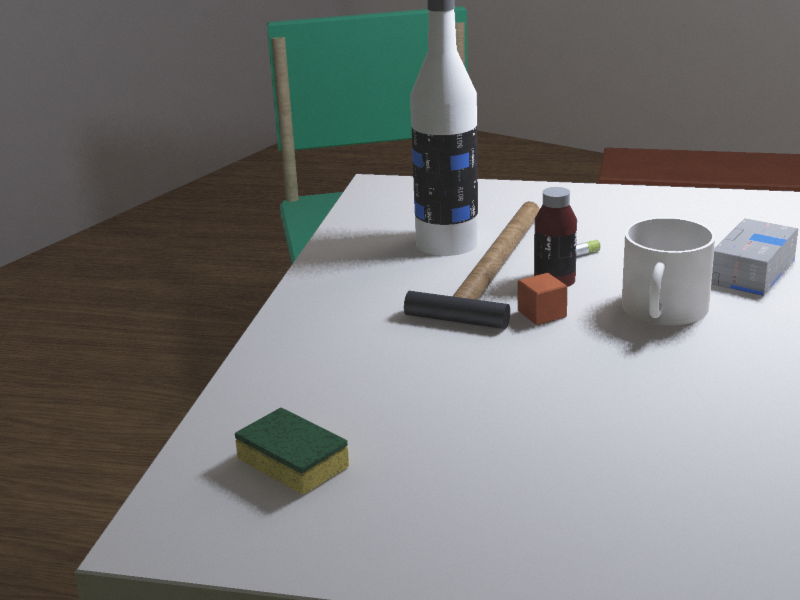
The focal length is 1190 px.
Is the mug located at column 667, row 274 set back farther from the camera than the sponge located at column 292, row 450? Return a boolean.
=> True
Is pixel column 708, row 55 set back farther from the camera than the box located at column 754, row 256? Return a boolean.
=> True
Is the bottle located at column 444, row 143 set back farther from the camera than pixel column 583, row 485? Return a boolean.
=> True
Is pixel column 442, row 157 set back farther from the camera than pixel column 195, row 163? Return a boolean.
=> False
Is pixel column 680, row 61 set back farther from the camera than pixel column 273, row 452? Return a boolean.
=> True
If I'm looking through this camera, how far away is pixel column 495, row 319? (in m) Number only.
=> 1.23
